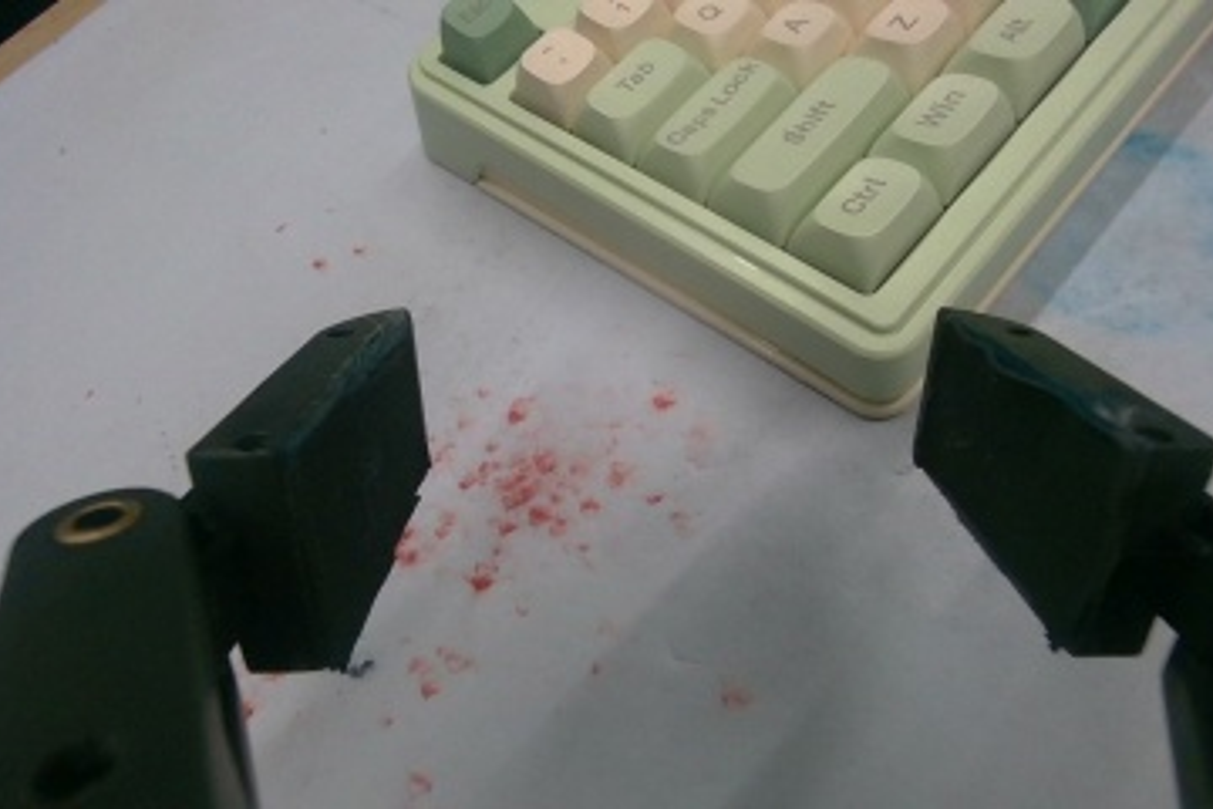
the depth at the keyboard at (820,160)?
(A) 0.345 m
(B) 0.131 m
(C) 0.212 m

(B) 0.131 m

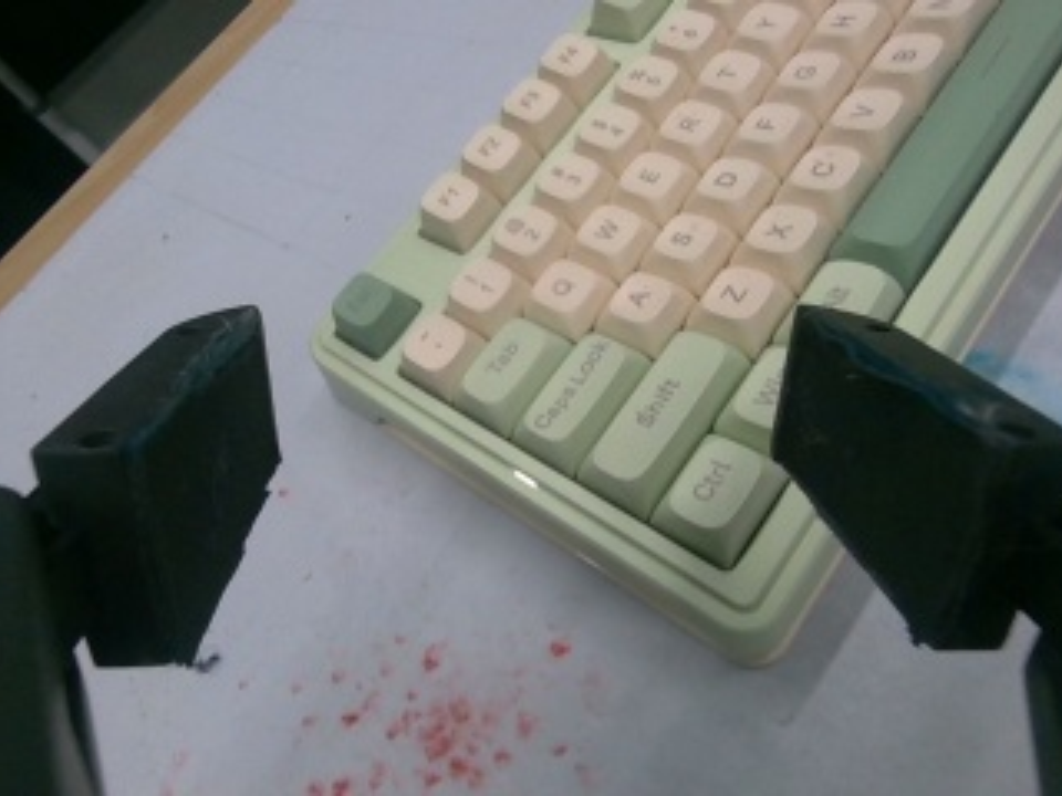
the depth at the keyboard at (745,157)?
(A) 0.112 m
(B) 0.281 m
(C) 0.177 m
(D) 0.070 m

(C) 0.177 m

